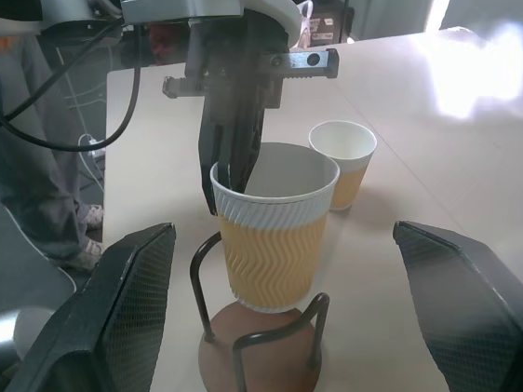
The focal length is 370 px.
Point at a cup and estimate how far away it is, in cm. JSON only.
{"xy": [272, 223], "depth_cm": 18.4}
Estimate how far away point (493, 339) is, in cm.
6.4
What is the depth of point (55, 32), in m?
0.260
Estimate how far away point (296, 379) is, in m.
0.295
